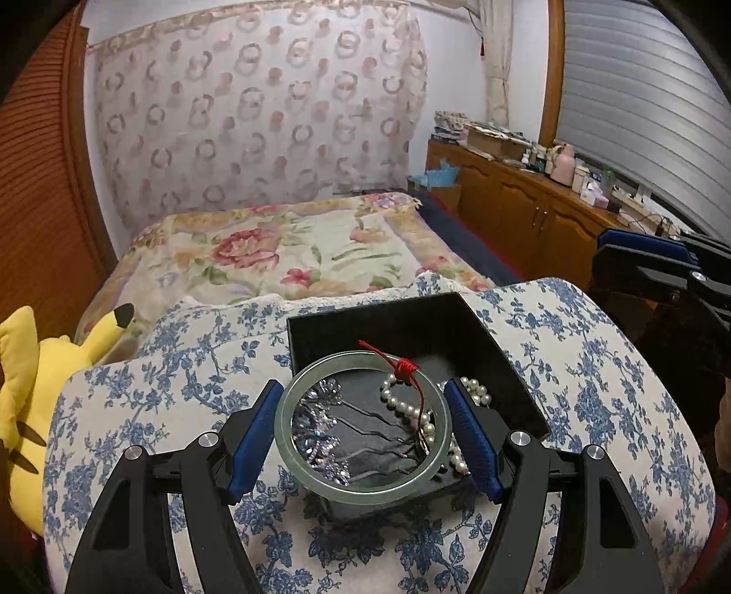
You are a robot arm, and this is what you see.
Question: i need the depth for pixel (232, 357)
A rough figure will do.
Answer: 22 cm

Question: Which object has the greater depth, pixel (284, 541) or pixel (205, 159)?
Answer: pixel (205, 159)

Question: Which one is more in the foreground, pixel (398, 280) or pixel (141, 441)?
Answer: pixel (141, 441)

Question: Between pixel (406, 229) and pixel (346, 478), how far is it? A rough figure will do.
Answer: 103 cm

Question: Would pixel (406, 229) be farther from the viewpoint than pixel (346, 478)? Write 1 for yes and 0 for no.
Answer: 1

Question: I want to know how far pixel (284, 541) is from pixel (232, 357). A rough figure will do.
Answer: 15 cm

